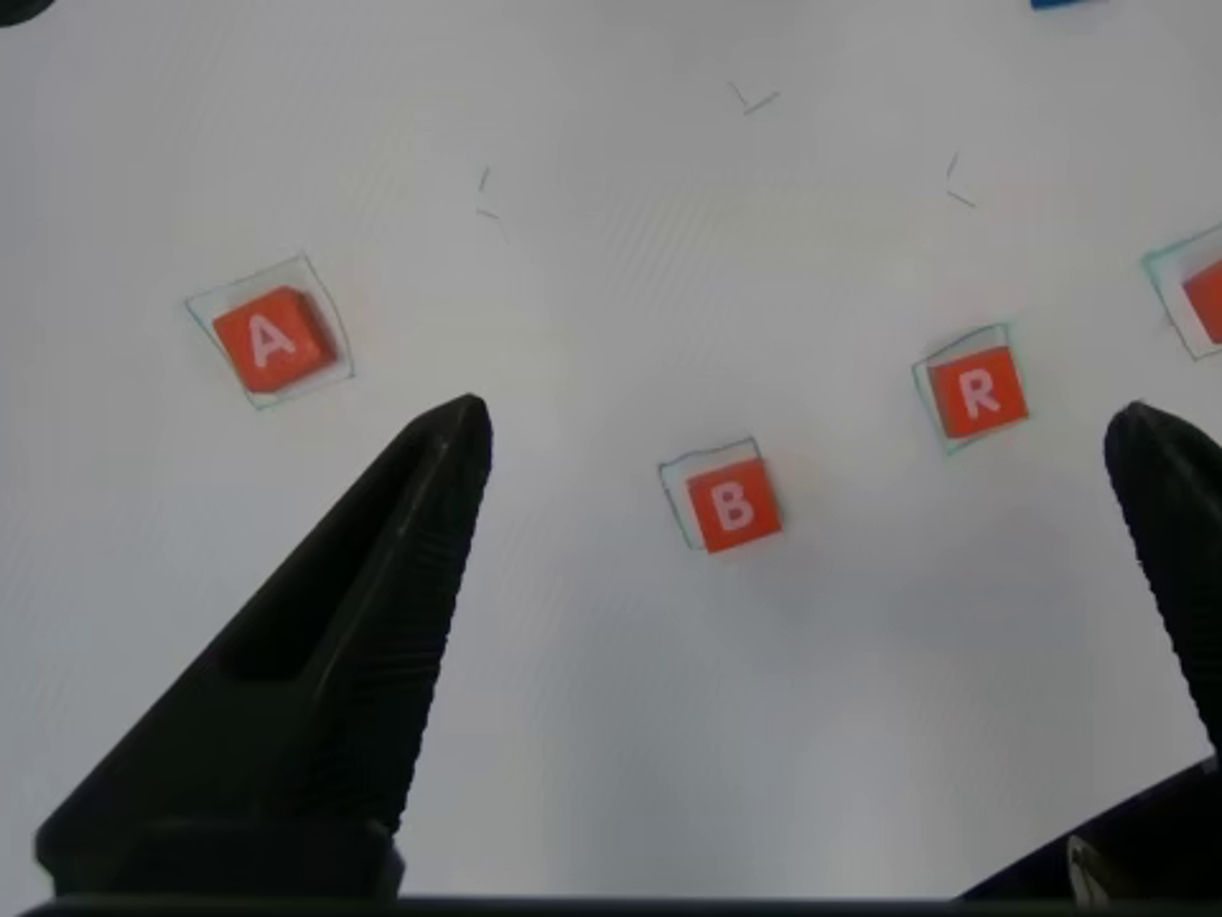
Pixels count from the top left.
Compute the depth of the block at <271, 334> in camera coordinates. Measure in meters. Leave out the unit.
0.298
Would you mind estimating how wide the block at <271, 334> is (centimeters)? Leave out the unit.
3.3
